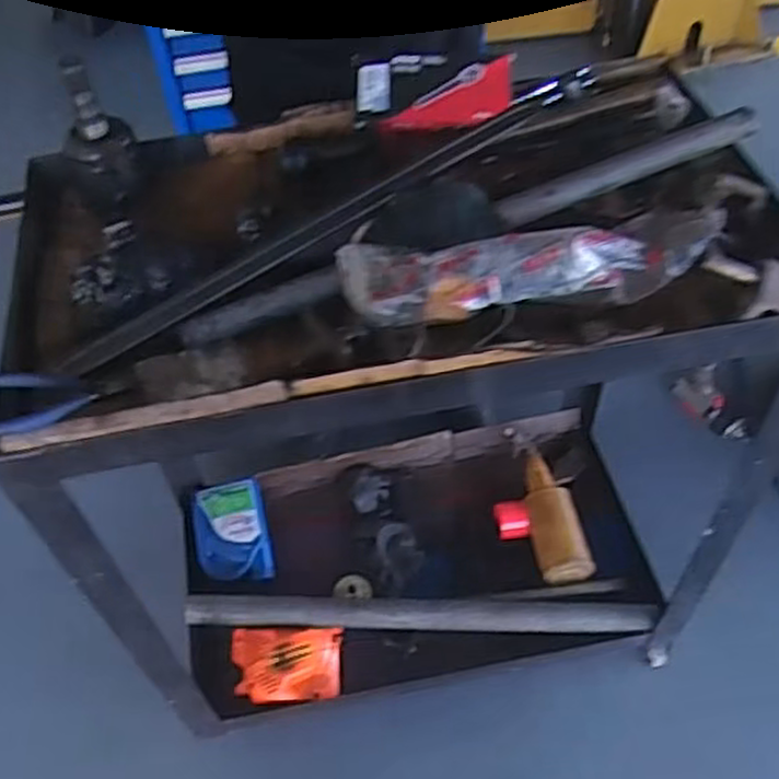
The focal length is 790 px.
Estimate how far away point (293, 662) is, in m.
1.261
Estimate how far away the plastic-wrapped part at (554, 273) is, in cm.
77.7
